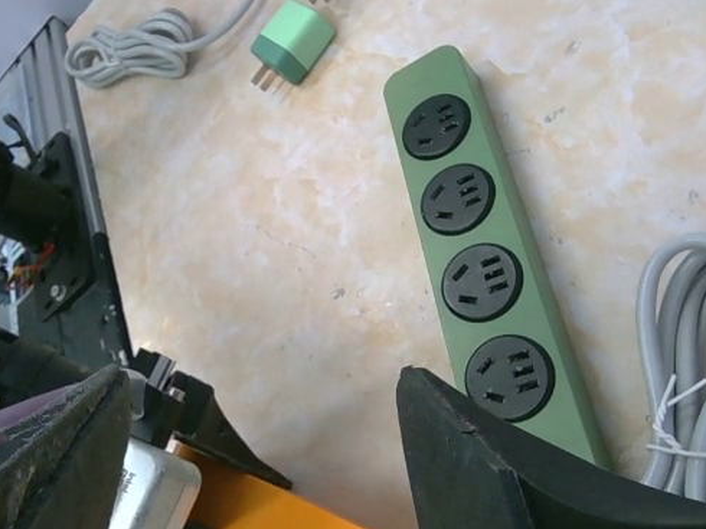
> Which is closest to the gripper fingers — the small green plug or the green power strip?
The green power strip.
